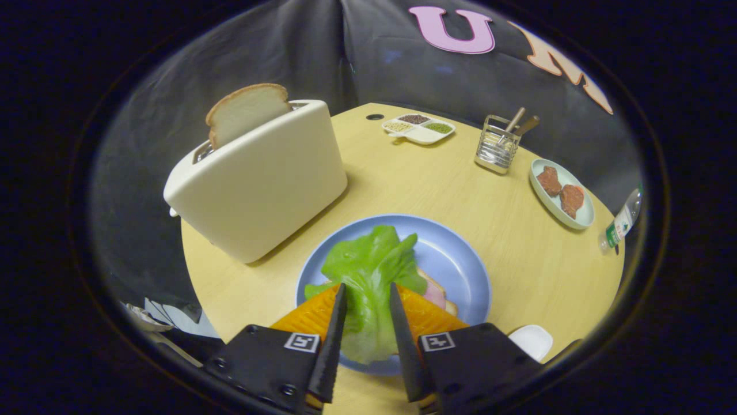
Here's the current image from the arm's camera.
Taking depth into account, what's the distance between the blue plate at x=460, y=253 and the round wooden table at x=403, y=184?
About 0.165 m.

What distance is pixel x=268, y=235 from the camera at?
About 0.212 m.

What distance is the cream toaster at x=265, y=184 from the camera at?
About 0.168 m.

How far does the cream toaster at x=265, y=184 sit from pixel x=520, y=213?
About 0.370 m.

Can you tell me which is farther away, the round wooden table at x=403, y=184 or the blue plate at x=460, y=253?
The round wooden table.

Identify the one closer to the camera: pixel x=454, y=252 or pixel x=394, y=147.
Pixel x=454, y=252.

Pixel x=520, y=213 — depth?
About 0.249 m.

